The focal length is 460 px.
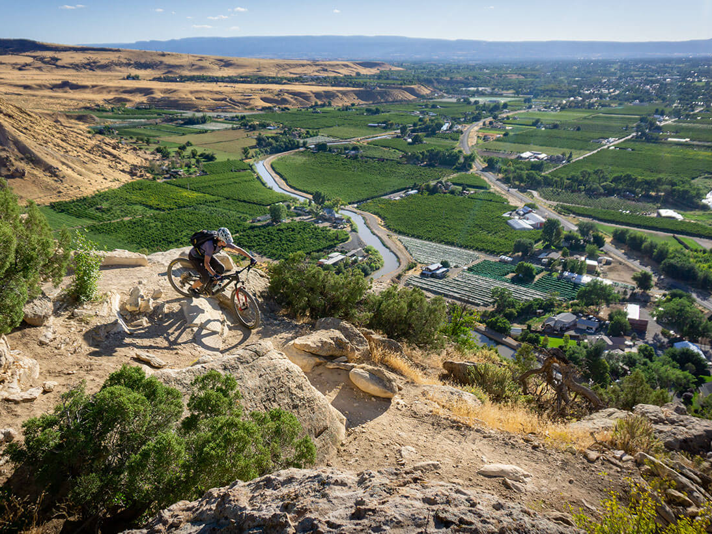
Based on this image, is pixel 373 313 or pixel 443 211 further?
pixel 443 211

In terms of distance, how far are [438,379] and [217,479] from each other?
802 centimetres

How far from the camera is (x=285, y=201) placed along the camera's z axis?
75198 millimetres

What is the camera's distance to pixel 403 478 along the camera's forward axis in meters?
5.23

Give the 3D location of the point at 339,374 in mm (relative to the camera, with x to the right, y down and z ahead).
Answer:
(-407, 2452, 10379)

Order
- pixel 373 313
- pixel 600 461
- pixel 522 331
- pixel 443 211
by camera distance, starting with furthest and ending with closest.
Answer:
pixel 443 211
pixel 522 331
pixel 373 313
pixel 600 461

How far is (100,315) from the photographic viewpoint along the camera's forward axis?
33.6ft

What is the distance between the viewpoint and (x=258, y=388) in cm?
777

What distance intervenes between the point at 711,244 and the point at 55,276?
8343cm

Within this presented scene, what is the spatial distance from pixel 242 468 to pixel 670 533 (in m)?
4.76

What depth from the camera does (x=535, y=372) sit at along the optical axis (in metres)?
11.3

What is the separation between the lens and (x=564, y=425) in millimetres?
9796

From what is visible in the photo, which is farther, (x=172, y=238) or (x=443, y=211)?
(x=443, y=211)

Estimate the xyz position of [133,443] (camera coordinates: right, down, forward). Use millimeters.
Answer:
(-2632, 2083, 5233)

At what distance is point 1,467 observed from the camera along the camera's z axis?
5.59 meters

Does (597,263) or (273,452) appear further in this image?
(597,263)

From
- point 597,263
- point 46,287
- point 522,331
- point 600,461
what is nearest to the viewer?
point 600,461

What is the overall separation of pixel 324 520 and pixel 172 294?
9693mm

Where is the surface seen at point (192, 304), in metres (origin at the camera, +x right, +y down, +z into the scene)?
(-4.24, 0.97, 11.53)

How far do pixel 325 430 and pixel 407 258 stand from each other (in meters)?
55.2

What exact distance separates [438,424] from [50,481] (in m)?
6.43

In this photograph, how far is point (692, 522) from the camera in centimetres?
588

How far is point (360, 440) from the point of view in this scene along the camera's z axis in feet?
26.7
